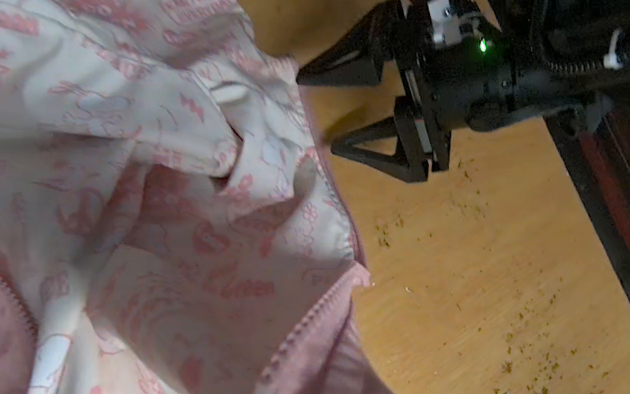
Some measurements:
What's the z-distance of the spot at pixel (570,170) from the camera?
0.588 m
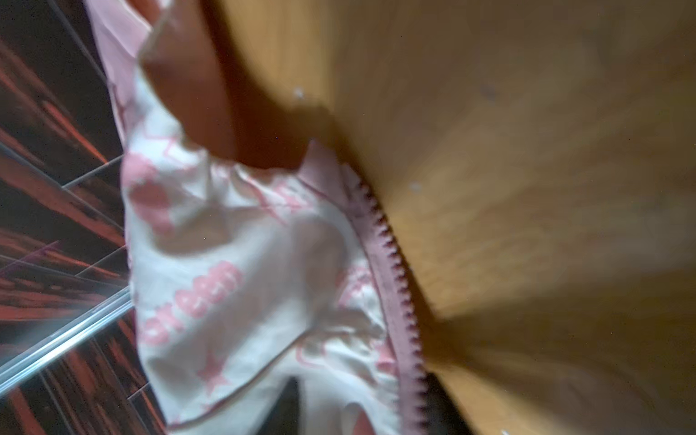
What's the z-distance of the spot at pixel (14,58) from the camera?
0.276 m
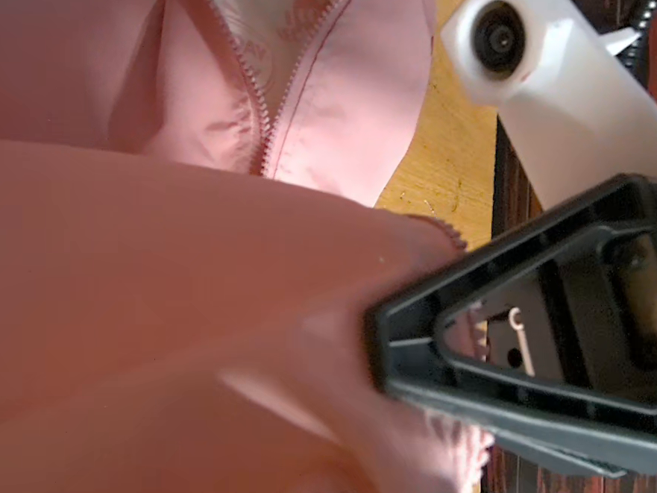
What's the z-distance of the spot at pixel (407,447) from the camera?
0.089 m
